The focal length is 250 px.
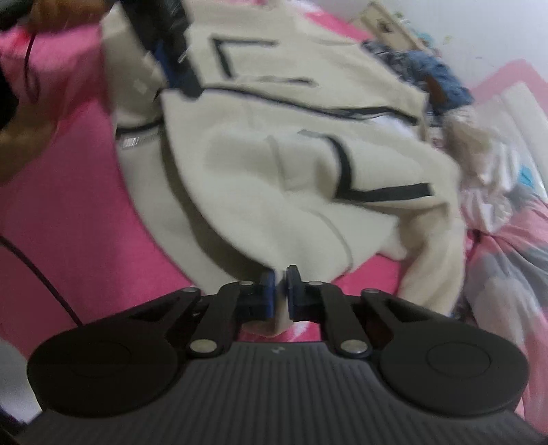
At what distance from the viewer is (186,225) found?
0.551 ft

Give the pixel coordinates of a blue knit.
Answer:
(441, 79)

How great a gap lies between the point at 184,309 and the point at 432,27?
6.207 ft

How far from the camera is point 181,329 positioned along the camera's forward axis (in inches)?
2.71

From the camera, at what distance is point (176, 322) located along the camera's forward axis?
0.067 meters

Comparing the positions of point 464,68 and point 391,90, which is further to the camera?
point 464,68

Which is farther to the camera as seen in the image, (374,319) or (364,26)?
(364,26)

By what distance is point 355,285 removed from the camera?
229 mm

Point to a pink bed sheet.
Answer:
(85,205)

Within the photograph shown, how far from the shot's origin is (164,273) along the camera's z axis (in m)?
0.164

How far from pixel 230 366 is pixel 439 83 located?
0.630 metres

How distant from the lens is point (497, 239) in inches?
14.06

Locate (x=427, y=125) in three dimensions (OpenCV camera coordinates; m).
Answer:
(0.312, -0.195, 0.449)

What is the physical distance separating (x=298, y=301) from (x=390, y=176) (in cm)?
18.3

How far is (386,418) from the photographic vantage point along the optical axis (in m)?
0.035

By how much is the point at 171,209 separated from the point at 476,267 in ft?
1.476

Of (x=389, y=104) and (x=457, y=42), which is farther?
(x=457, y=42)

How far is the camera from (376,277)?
0.247 metres

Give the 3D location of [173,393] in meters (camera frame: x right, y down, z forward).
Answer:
(-0.022, 0.037, 0.041)
